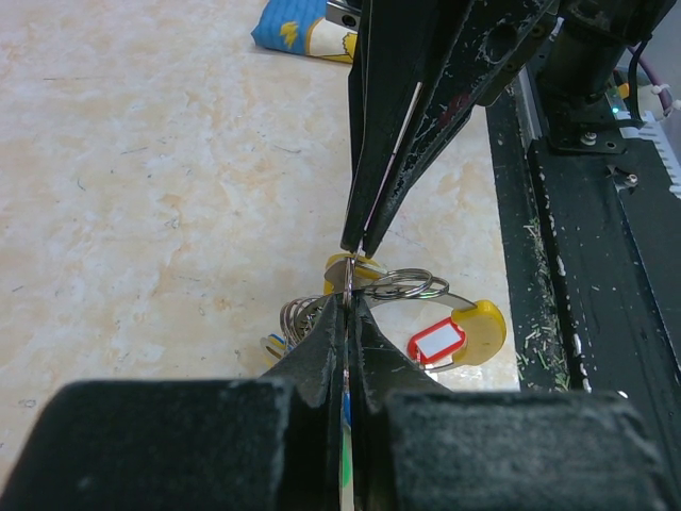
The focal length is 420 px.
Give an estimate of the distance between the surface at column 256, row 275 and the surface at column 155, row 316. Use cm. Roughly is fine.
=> 8cm
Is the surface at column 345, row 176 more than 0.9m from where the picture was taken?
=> no
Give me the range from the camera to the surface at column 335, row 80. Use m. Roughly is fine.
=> 0.45m
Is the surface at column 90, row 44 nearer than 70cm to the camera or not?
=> yes
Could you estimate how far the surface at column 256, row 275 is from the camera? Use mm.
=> 312mm
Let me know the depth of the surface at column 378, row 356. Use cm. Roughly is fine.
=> 9cm
